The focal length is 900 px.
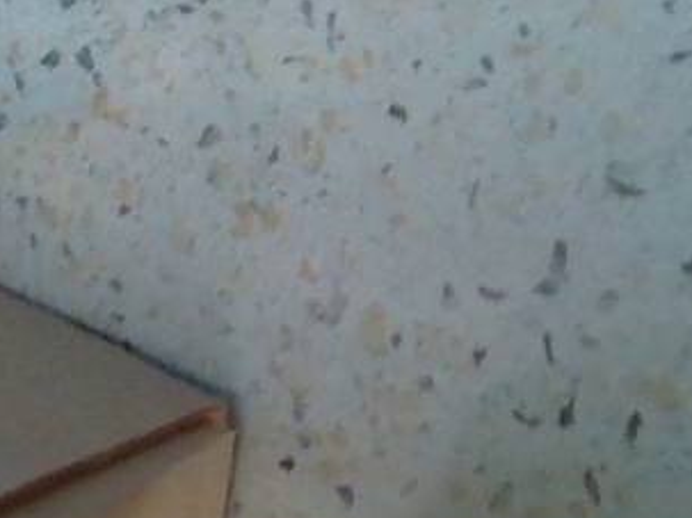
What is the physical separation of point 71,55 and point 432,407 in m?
0.066

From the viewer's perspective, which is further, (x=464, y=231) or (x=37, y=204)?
(x=37, y=204)

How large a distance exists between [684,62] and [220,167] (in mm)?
53

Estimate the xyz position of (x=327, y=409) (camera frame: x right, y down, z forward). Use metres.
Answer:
(-0.002, 0.018, 0.103)

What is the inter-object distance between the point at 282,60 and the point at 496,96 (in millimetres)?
26

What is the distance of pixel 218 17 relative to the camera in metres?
0.104

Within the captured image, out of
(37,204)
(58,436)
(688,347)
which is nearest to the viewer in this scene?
(688,347)

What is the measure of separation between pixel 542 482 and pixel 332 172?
0.040m

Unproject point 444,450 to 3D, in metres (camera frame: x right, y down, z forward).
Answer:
(0.011, 0.021, 0.096)

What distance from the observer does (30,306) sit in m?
0.129

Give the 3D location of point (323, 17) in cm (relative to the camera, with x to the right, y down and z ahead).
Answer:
(-0.2, -2.6, 9.6)

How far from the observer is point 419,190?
93 mm

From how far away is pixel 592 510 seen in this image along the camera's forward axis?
8.7 centimetres

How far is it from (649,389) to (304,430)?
1.61 inches

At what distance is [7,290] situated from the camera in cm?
13.3

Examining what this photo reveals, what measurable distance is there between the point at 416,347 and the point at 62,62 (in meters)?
0.062

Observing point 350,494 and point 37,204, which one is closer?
point 350,494

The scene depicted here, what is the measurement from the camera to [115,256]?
11.9 cm

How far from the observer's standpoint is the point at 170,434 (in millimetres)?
106

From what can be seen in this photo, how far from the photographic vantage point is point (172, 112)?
11.0 centimetres

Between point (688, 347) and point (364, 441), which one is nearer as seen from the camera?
point (688, 347)

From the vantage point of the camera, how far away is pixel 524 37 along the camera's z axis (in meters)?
0.085

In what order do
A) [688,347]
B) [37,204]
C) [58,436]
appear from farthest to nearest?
1. [37,204]
2. [58,436]
3. [688,347]
